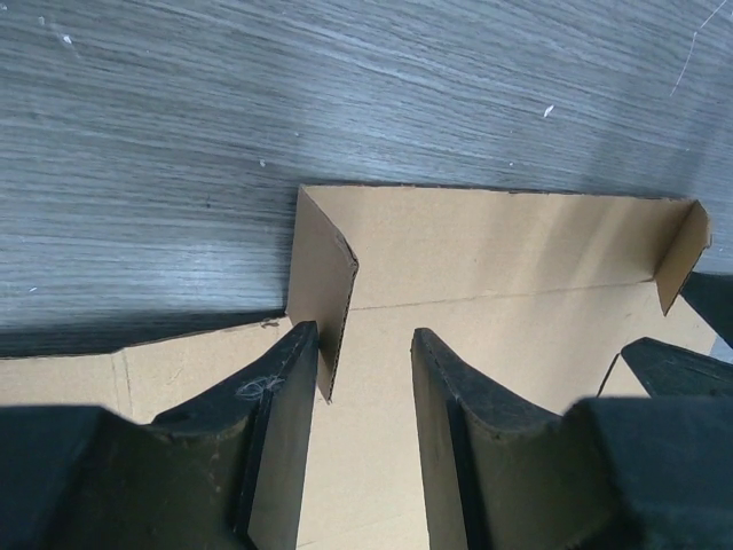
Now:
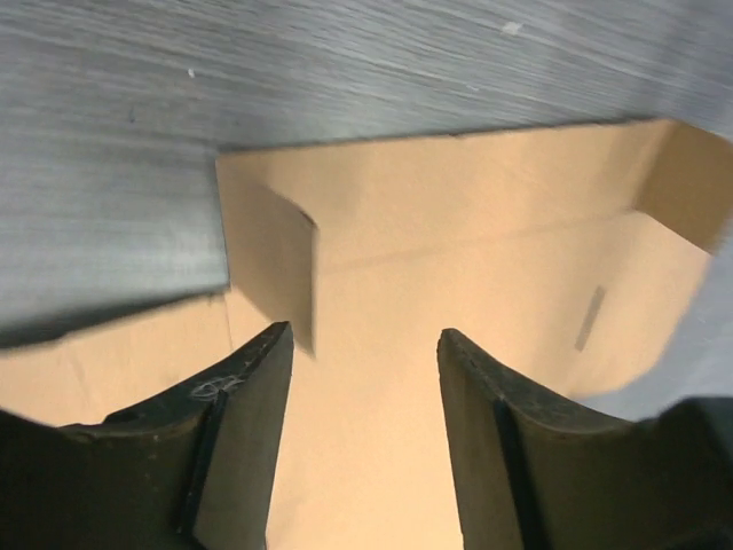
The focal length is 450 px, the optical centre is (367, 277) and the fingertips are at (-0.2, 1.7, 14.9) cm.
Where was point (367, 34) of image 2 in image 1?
[417, 123]
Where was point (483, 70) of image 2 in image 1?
[521, 148]
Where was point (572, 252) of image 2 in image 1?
[594, 316]
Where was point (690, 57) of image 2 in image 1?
[720, 133]
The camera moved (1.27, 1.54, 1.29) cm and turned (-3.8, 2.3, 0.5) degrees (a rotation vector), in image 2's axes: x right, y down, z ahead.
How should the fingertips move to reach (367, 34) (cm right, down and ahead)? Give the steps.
Same point in image 1: (417, 123)
Lens distortion: small
Corrected for the turn = (417, 123) rotated by (3.8, -2.3, -0.5) degrees = (398, 89)
Disparity in y = 89 - 34 = 55 px
Pixels from centre = 89 - 277 = -188 px
Depth = (focal length * move down - pixels from centre * move ahead) / disparity = (450 * 1.54 - (-188) * 1.29) / 55 = (693 - (-242.52)) / 55 = 935.52 / 55 = 17.0 cm
Right of the camera = (x - centre x) * depth / focal length = (367 - 367) * 17.0 / 450 = 0.0 cm
Down from the camera = (y - centre y) * depth / focal length = (34 - 277) * 17.0 / 450 = -9.2 cm
From the fingertips = (right, down, depth) - fingertips = (0.0, -9.2, 17.0) - (-0.2, 1.7, 14.9) = (0.2, -10.9, 2.1) cm
Between the fingers? no
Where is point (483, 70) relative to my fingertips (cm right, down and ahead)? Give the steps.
Same point in image 1: (521, 148)
Lens distortion: small
Corrected for the turn = (521, 148) rotated by (3.8, -2.3, -0.5) degrees = (503, 116)
Disparity in y = 116 - 70 = 46 px
Pixels from centre = 116 - 277 = -161 px
Depth = (focal length * move down - pixels from centre * move ahead) / disparity = (450 * 1.54 - (-161) * 1.29) / 46 = (693 - (-207.69)) / 46 = 900.69 / 46 = 19.6 cm
Right of the camera = (x - centre x) * depth / focal length = (483 - 367) * 19.6 / 450 = 5.1 cm
Down from the camera = (y - centre y) * depth / focal length = (70 - 277) * 19.6 / 450 = -9.0 cm
From the fingertips = (right, down, depth) - fingertips = (5.1, -9.0, 19.6) - (-0.2, 1.7, 14.9) = (5.3, -10.7, 4.7) cm
Between the fingers? no
